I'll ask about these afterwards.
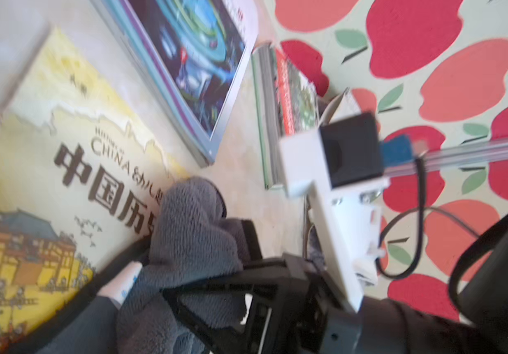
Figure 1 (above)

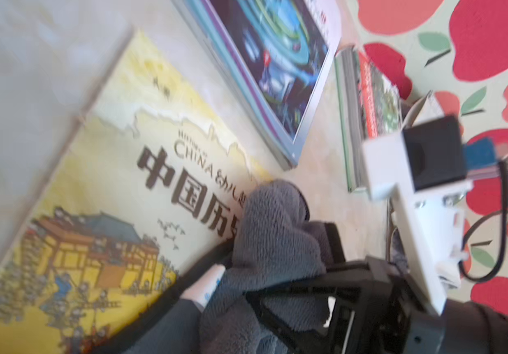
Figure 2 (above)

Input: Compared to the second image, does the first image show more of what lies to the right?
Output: yes
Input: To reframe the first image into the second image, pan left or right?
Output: left
